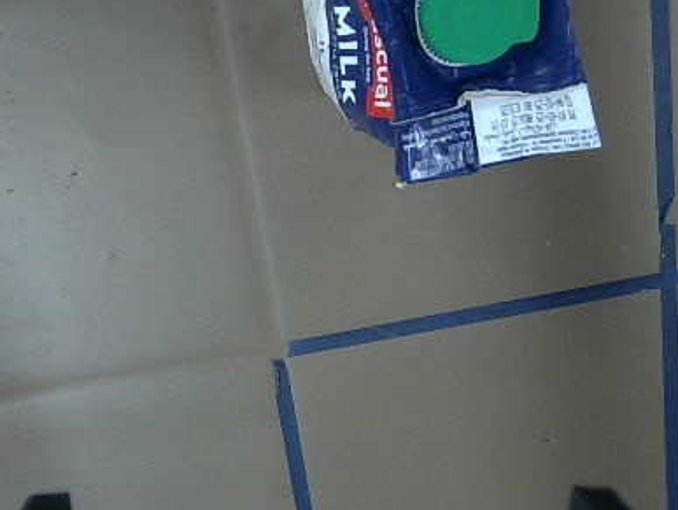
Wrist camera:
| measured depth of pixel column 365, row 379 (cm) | 50.5 |
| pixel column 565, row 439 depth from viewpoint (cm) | 53.8 |
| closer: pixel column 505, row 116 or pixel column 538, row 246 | pixel column 505, row 116 |
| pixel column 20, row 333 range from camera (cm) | 46.5 |
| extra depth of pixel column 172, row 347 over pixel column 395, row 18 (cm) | 22.5 |
